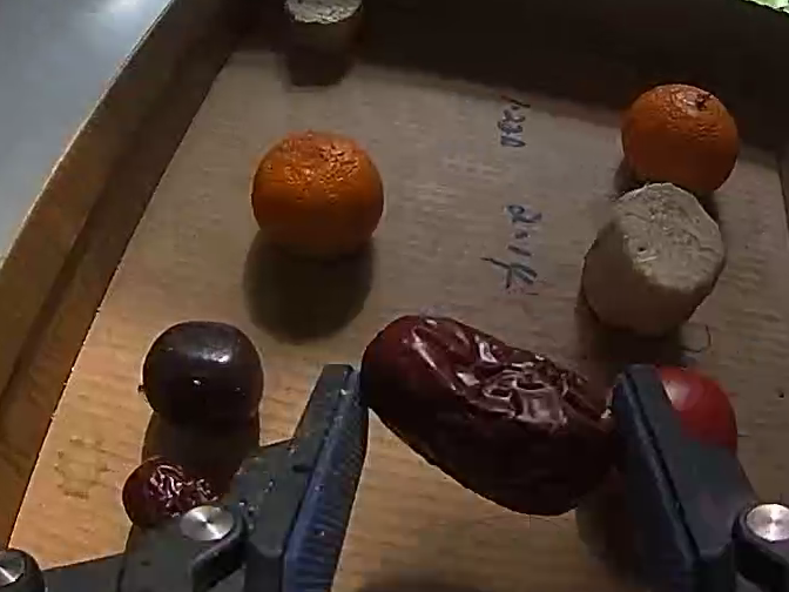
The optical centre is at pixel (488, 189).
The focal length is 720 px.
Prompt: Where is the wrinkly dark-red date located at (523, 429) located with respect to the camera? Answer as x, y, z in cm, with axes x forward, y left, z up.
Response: (11.1, -0.5, -3.7)

